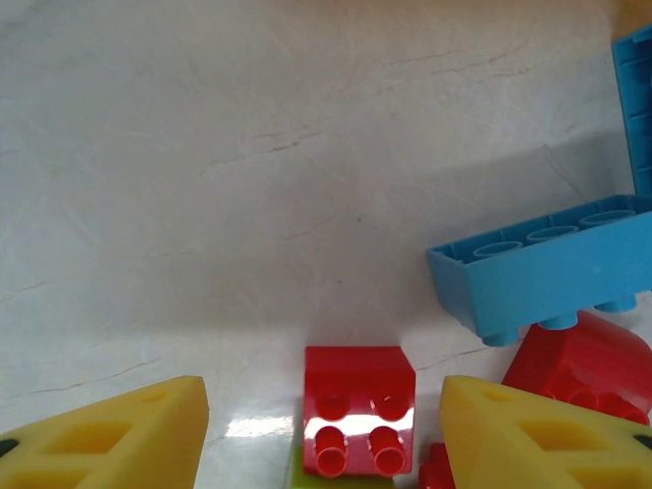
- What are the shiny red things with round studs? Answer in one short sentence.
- They are toy building bricks.
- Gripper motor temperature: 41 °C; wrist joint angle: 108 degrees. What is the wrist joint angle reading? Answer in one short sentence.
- The wrist joint angle is 108 degrees.
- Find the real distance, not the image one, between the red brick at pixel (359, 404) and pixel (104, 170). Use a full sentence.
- A string stretched from the red brick at pixel (359, 404) to pixel (104, 170) would measure 10.3 cm.
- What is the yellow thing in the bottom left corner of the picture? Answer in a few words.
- A gripper finger
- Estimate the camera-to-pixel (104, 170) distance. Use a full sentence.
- Along the camera's viewing axis, pixel (104, 170) is 12.1 cm out.
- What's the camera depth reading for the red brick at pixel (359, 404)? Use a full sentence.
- The red brick at pixel (359, 404) has a depth from the camera of 11.0 cm.
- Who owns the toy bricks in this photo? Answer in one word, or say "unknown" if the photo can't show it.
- Unknown
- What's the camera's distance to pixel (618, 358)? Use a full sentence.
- The distance from the camera to pixel (618, 358) is 11.3 cm.
